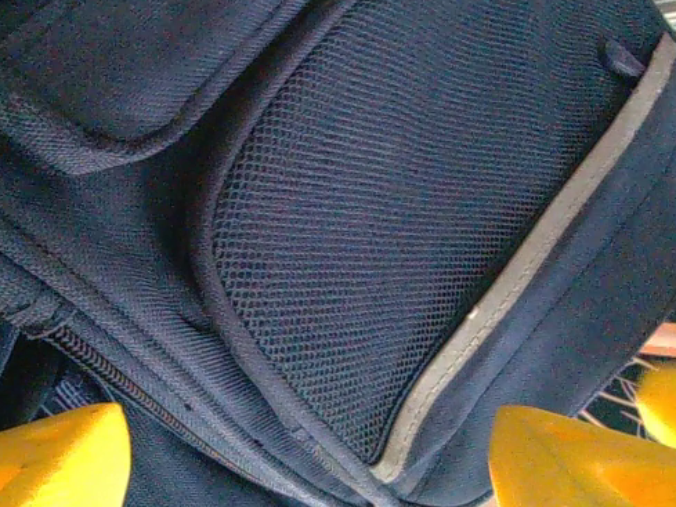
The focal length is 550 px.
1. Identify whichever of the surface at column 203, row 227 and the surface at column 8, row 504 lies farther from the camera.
the surface at column 203, row 227
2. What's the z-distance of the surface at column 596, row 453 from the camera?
~7.7 cm
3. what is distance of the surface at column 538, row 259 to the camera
~19.0 cm
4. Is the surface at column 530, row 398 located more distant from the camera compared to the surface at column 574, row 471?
yes
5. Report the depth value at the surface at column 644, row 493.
~7.8 cm
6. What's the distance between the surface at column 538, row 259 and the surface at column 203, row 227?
~12.1 cm
